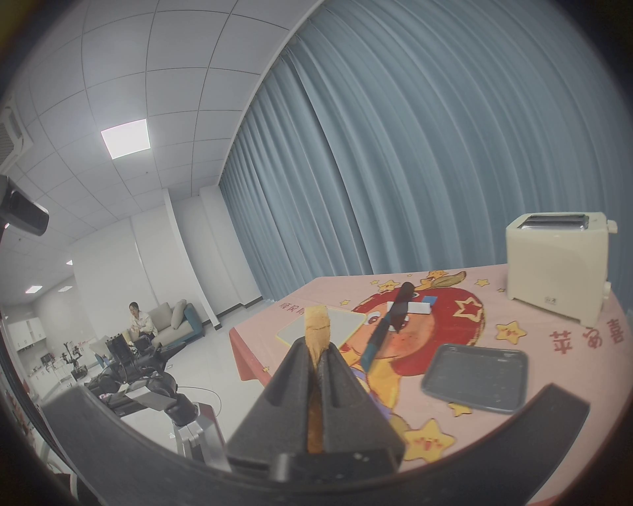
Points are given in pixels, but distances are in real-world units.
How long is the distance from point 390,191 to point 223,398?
214.0 centimetres

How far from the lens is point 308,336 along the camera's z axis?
82 mm

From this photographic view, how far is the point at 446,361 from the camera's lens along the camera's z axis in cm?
20.8

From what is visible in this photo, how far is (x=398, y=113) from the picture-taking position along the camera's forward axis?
0.773m

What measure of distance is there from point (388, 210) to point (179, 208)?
13.655 ft

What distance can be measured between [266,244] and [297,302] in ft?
6.390

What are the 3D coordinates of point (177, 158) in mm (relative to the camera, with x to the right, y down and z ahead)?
(-2167, -1462, 1998)

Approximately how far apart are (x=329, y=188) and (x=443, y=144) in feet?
2.825

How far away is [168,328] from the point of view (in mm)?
2325

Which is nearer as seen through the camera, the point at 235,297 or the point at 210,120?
the point at 210,120

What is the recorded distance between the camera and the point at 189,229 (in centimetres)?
321.9

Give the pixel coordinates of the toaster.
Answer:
(561, 263)

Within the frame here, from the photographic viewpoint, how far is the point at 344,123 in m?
1.038

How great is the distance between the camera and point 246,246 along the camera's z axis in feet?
10.928

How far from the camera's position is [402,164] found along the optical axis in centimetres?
87.9

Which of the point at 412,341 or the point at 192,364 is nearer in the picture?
the point at 412,341

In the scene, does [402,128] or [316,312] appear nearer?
[316,312]

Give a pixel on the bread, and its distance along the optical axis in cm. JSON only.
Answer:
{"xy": [315, 327], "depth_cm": 8.4}

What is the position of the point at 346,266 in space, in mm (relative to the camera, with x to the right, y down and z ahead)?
(265, 120, 1484)
